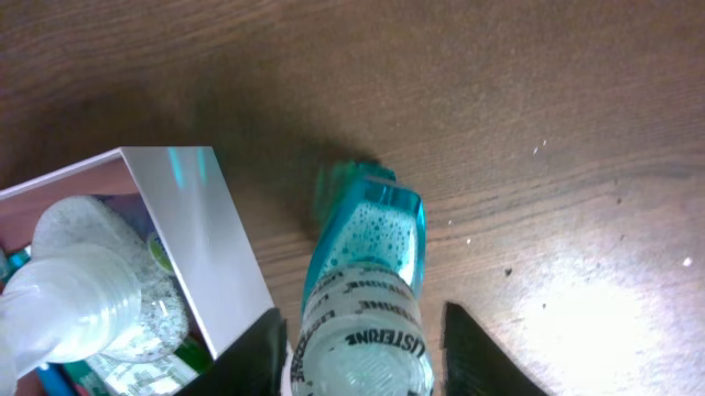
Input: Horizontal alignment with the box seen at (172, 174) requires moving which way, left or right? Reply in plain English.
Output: To line up with the box seen at (172, 174), the gripper must shift left.
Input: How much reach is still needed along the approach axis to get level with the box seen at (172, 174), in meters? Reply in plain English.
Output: Counting only the direction the gripper points, the box seen at (172, 174) is ahead of the jaw tips by 0.098 meters.
